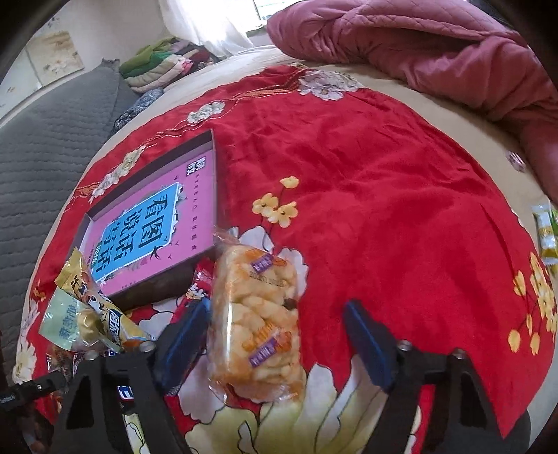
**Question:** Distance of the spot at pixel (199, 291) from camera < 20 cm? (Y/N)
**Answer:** Y

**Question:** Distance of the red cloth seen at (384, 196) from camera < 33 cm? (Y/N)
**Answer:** Y

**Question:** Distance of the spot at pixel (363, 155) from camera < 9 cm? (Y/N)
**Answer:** N

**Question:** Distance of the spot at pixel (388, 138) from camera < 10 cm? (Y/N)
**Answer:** N

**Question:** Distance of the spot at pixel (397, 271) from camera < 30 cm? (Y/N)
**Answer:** Y

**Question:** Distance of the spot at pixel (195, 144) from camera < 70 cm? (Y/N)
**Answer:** Y

